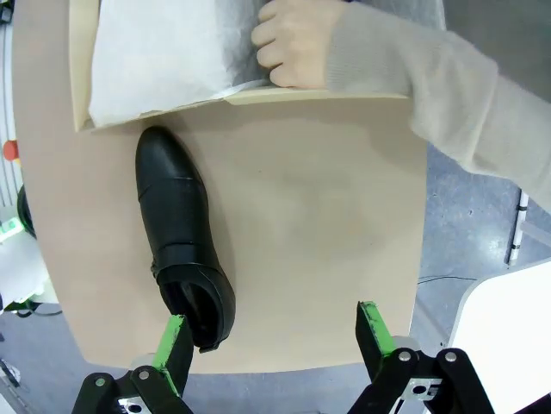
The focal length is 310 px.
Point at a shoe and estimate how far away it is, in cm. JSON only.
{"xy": [192, 280], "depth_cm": 31.4}
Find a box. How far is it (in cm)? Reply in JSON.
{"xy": [253, 95], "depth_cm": 24.5}
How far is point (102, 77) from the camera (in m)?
0.302
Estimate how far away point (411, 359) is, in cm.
9.1
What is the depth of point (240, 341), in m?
0.459
